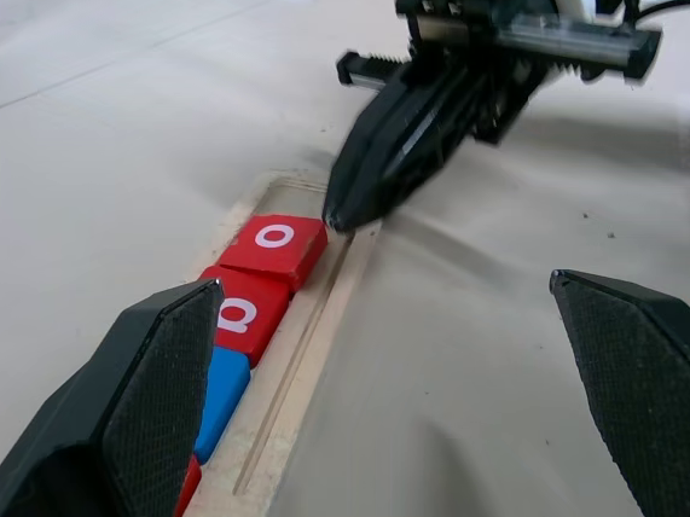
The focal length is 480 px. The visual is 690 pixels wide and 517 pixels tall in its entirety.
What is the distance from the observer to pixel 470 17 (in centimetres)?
15.3

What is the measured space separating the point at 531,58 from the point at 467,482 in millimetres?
133

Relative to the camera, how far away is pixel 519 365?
0.150m

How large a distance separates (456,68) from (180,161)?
141 millimetres

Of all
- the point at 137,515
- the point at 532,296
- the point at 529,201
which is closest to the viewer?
the point at 137,515

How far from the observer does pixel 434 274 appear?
0.181 metres

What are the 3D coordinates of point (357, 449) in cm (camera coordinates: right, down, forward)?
(0.3, 5.2, 12.8)

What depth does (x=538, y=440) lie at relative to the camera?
0.431ft

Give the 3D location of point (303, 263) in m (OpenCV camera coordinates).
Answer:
(-0.014, 0.002, 0.170)

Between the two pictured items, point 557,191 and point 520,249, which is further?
point 557,191

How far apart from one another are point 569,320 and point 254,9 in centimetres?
43.0

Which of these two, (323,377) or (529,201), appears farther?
(529,201)

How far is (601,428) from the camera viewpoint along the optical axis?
8.4 centimetres

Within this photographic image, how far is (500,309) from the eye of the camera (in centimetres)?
16.9

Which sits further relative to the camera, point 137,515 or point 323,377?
point 323,377

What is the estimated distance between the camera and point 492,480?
123 millimetres

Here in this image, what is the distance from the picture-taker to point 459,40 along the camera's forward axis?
16.1 centimetres

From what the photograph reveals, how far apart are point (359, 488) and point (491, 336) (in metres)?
0.068

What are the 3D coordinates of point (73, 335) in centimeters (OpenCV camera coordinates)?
(-9.0, 2.5, 15.5)

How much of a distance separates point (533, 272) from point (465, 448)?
0.083 metres

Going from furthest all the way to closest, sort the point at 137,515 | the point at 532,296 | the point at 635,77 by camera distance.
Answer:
the point at 532,296 → the point at 635,77 → the point at 137,515

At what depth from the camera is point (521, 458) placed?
0.418ft

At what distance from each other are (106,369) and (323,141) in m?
0.205
